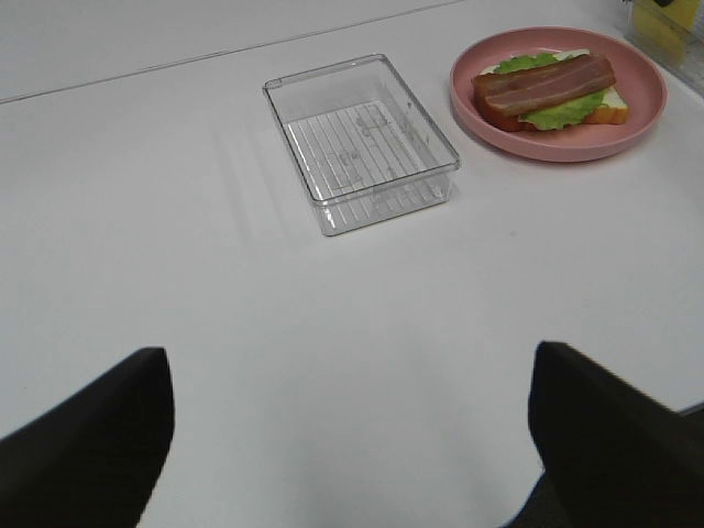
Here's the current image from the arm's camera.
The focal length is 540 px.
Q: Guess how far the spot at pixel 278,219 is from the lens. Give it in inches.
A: 19.4
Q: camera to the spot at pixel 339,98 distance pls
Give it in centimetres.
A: 58.9
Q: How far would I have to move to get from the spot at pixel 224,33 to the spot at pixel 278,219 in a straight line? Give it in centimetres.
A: 35.2
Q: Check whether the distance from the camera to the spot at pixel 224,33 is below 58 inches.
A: yes
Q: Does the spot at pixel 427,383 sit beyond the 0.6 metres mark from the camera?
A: no
